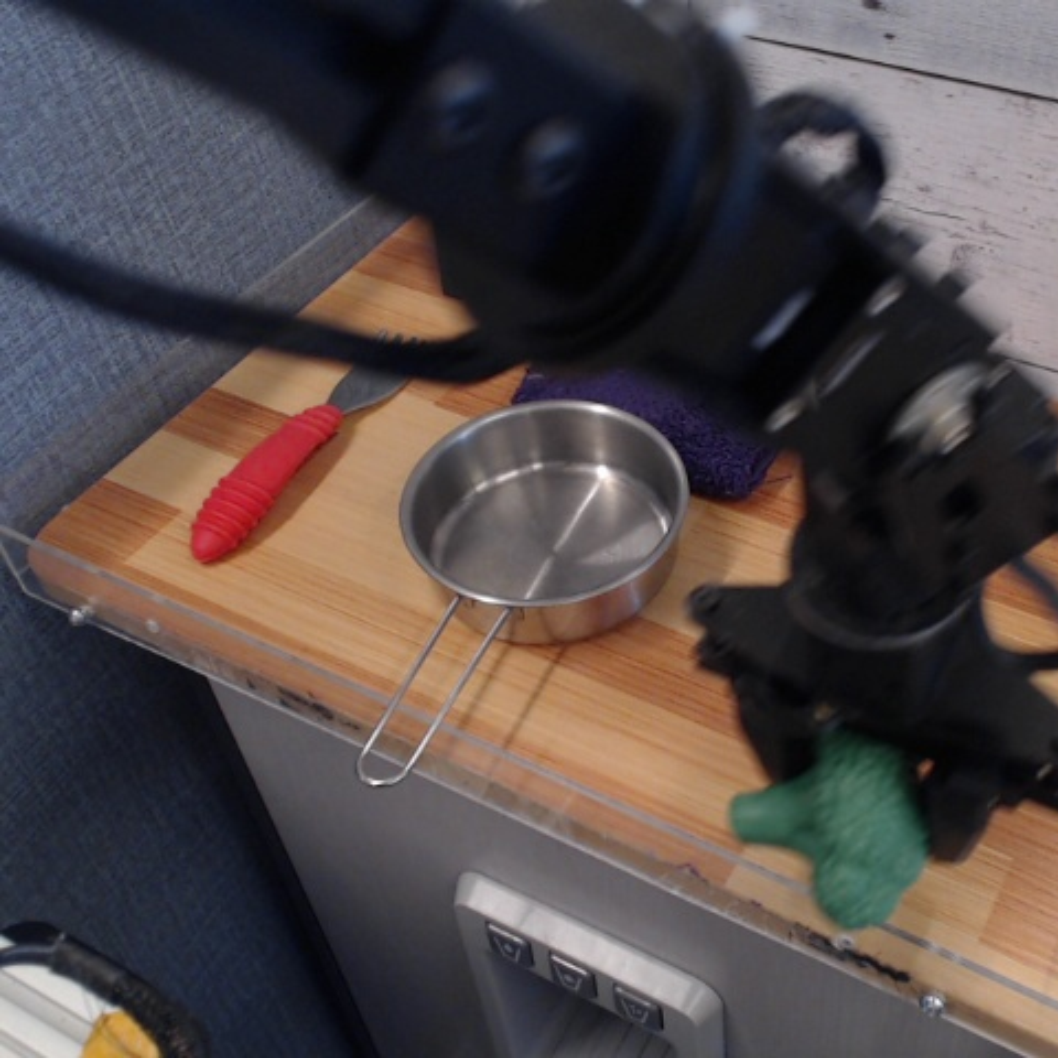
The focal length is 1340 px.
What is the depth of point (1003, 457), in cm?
23.6
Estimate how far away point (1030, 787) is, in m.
0.319
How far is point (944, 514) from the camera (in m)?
0.237
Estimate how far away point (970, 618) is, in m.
0.325
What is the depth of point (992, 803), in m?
0.317
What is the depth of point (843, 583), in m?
0.277
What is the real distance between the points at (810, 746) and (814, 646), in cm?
7.6
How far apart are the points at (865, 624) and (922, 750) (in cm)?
7.0
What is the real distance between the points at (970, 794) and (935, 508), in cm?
10.8
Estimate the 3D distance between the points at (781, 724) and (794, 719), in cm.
0.4
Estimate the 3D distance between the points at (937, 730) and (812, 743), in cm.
7.0
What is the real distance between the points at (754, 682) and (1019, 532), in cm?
9.8
